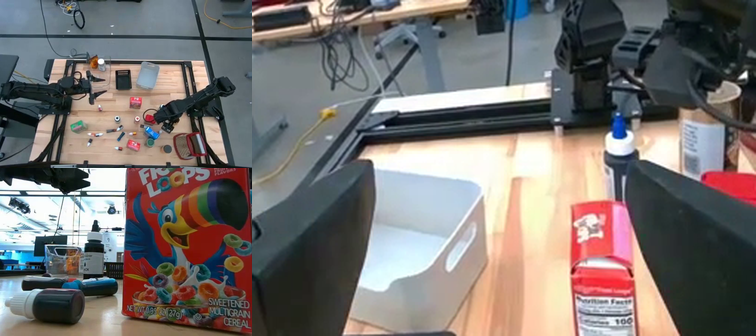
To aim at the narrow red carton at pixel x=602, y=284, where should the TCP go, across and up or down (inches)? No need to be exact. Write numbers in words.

right: three inches, down: six inches

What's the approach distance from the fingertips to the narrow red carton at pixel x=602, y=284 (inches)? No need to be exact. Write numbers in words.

five inches

